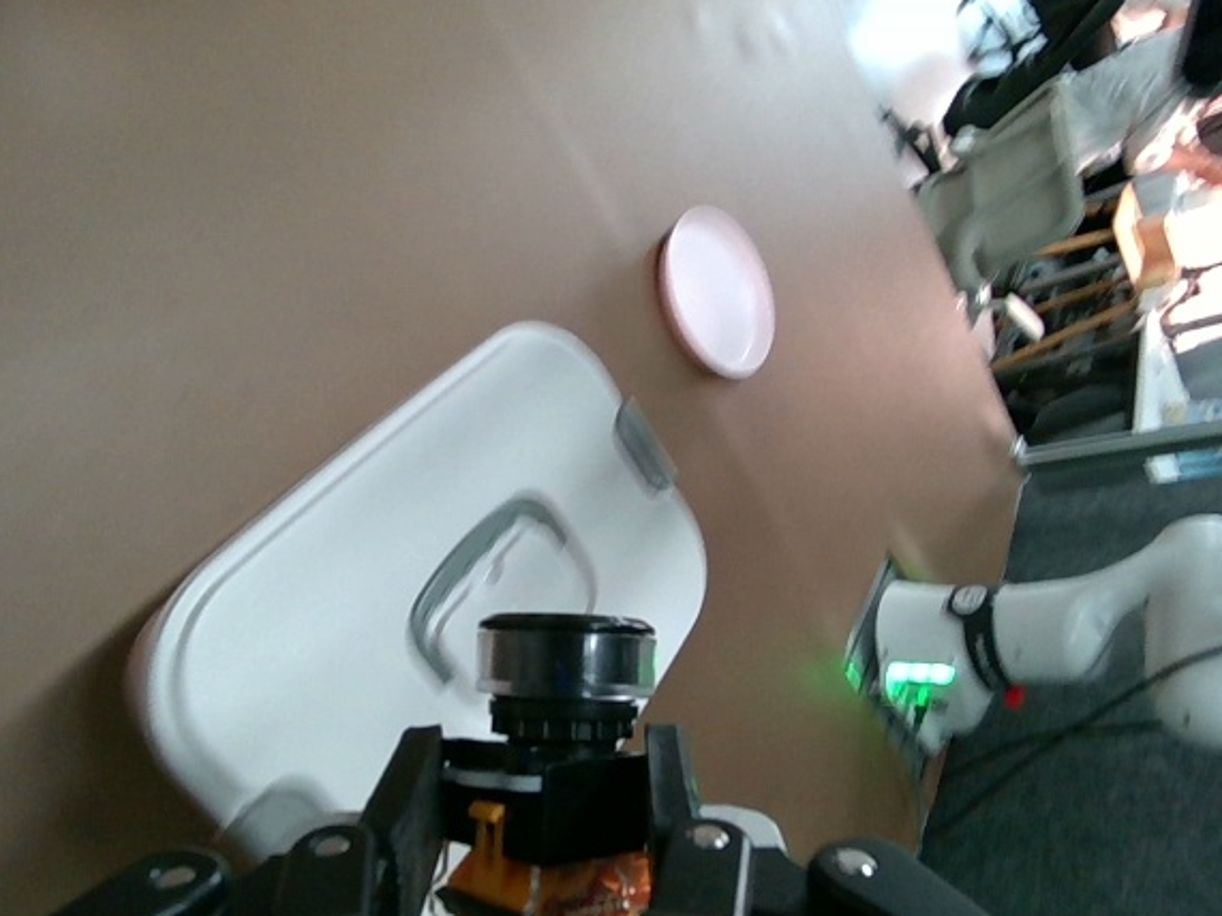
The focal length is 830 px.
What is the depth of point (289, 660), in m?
0.371
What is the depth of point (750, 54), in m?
1.103
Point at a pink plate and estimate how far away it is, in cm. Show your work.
Location: (713, 279)
Edge pixels: (681, 221), (754, 368)
Size in pixels = √((754 − 681)² + (368 − 221)²) = 164 px
Physical size ≈ 18.3 cm
Distance from the camera = focal length × physical size / size in pixels = 830 × 18.3 / 164 = 92.6 cm
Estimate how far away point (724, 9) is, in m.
1.073
